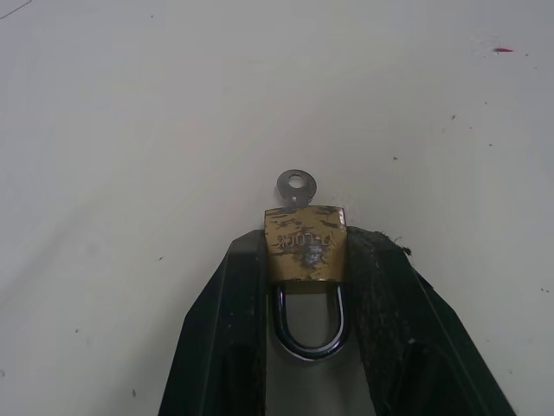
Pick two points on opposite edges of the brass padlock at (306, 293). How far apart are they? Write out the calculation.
Actual span ≈ 5.7 cm
Edge pixels: (305, 171), (307, 359)
Span in the image = √((307 − 305)² + (359 − 171)²) = 188 px
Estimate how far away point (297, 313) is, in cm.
9.2
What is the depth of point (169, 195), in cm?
11.4
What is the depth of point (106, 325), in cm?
9.4
